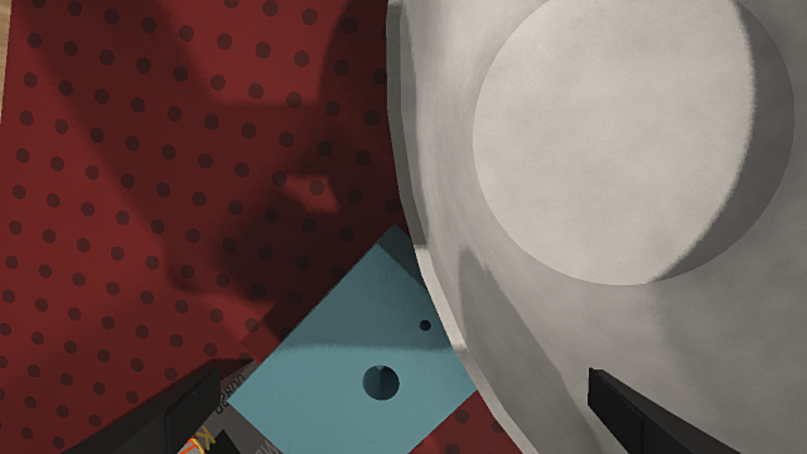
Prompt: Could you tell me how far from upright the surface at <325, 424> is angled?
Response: 90°

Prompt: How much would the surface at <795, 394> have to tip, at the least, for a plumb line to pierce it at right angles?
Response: 85°

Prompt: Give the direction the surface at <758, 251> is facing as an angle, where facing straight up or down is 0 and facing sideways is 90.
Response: 72°

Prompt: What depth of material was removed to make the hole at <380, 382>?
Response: 1 inch

